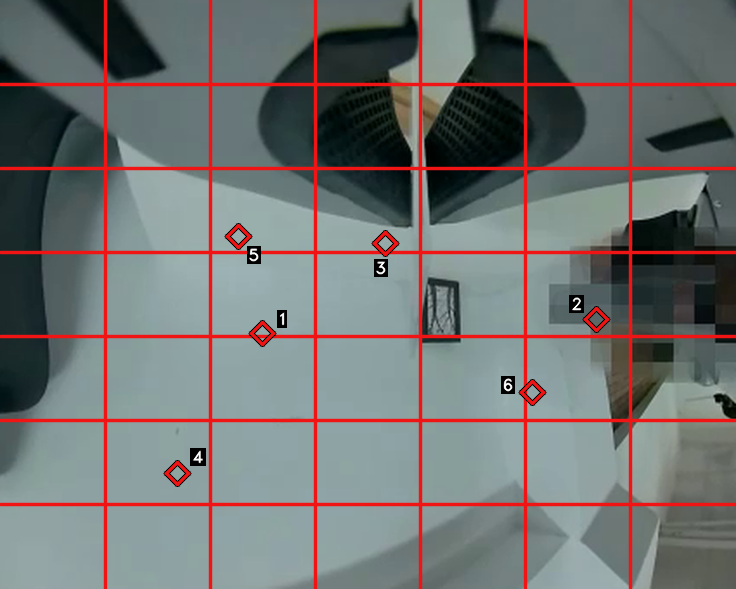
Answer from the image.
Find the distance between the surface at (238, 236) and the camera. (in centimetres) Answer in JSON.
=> {"estimate_cm": 42.0}
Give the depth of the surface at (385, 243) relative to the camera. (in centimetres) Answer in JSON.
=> {"estimate_cm": 47.8}
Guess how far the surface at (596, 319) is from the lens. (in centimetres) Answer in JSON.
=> {"estimate_cm": 12.5}
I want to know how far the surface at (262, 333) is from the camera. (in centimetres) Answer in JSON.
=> {"estimate_cm": 43.3}
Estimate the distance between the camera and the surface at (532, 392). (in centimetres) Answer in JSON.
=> {"estimate_cm": 56.3}
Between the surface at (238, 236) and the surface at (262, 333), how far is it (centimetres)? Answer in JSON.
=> {"estimate_cm": 16.2}
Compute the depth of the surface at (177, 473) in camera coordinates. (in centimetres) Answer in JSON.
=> {"estimate_cm": 29.1}
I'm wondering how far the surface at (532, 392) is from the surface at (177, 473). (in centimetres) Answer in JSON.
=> {"estimate_cm": 76.8}
